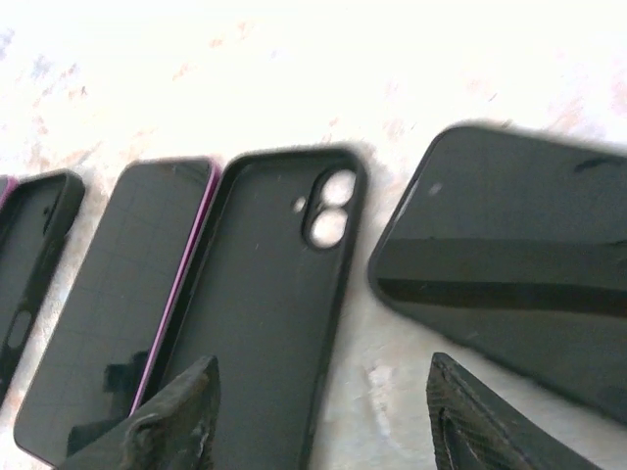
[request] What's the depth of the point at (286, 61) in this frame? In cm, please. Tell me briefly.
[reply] From where the picture was taken, the point at (286, 61) is about 21.4 cm away.
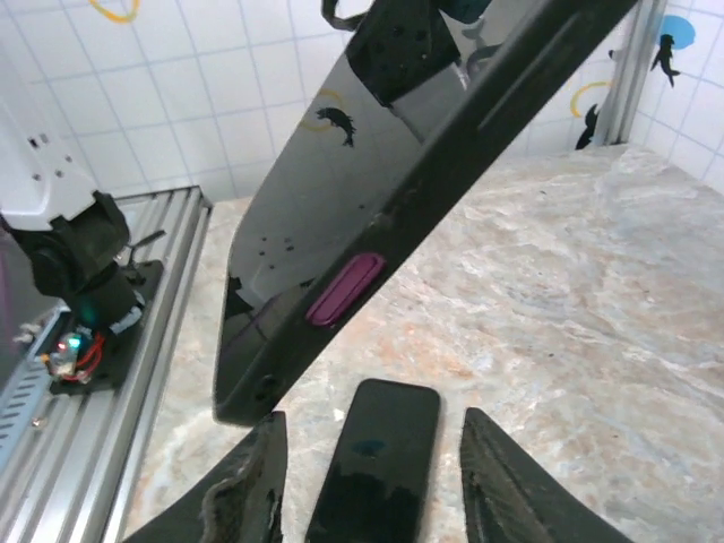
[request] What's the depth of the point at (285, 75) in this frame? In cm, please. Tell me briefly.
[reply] From where the picture was taken, the point at (285, 75) is about 65.8 cm away.
